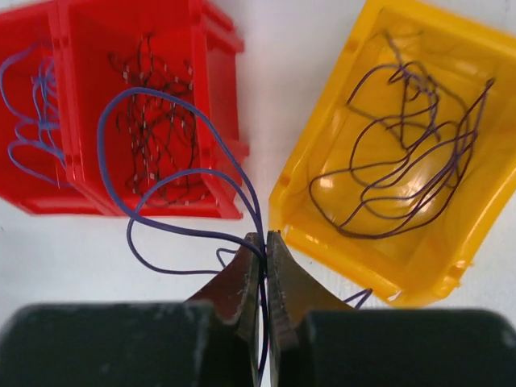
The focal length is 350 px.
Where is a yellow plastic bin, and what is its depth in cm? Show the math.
Location: (312, 144)
Opposite edges: (343, 275), (487, 27)
Size in the image = √((487 - 343)² + (275 - 27)²) = 287 px
Real size ≈ 17.5 cm
Depth = focal length × real size / size in the image = 350 × 17.5 / 287 = 21.3 cm
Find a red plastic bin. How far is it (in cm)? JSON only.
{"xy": [86, 32], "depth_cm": 27.3}
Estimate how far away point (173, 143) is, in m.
0.321
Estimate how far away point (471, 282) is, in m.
0.264
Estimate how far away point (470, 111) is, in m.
0.242
